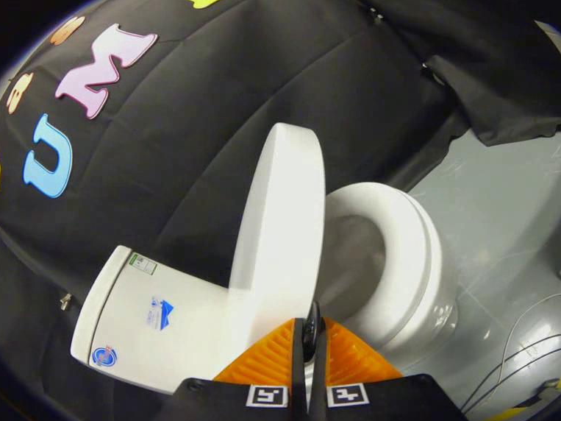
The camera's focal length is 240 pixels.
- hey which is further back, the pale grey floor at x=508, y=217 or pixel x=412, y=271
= pale grey floor at x=508, y=217
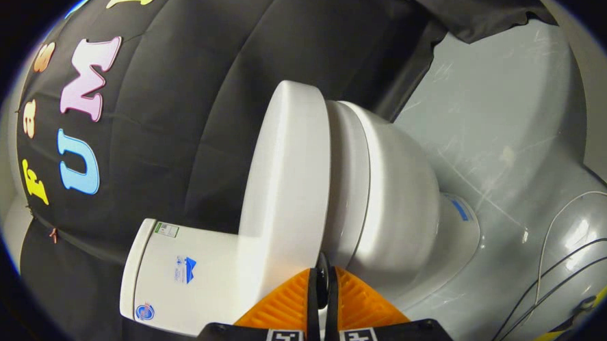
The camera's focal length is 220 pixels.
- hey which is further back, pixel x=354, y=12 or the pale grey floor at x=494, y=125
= pixel x=354, y=12
